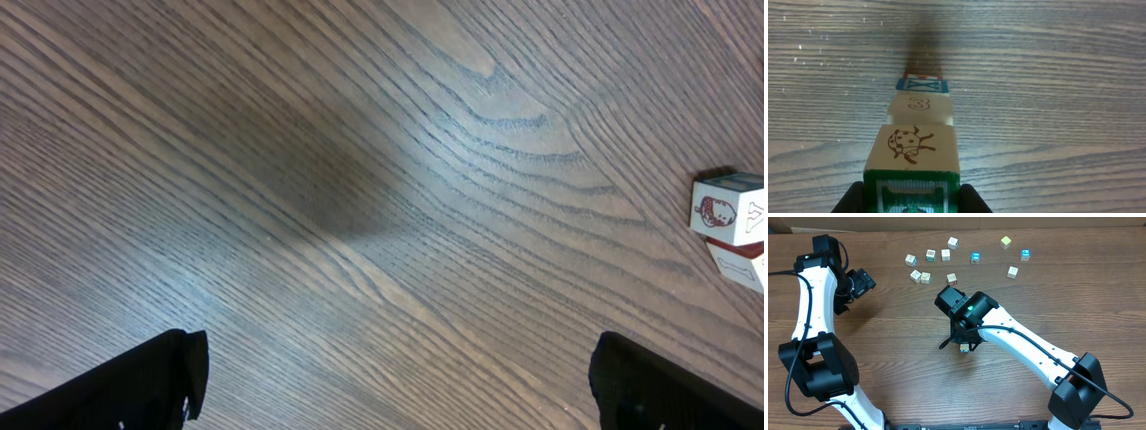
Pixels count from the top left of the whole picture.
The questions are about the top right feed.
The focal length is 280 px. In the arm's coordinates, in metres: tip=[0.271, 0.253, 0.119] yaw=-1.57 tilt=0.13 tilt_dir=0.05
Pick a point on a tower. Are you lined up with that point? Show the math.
Tower: pixel (911, 149)
Spot straight below the gripper: (921, 198)
Error right in the image ≈ -0.004 m
Error up in the image ≈ 0.016 m
Image right, in the arm's axes = (cos(yaw), sin(yaw)) = (cos(-1.57), sin(-1.57)) = (0.001, -1.000)
Image up, in the arm's axes = (-sin(yaw), cos(yaw)) = (1.000, 0.001)
Move = error right · image right + error up · image up = -0.004 · (0.001, -1.000) + 0.016 · (1.000, 0.001) = (0.016, 0.004) m
New position = tip + move = (0.271, 0.253) + (0.016, 0.004) = (0.287, 0.257) m
Length of the move = √(0.016² + 0.004²) = 0.016 m
Lined up (within 0.02 m)? 0.016 < 0.02, so yes
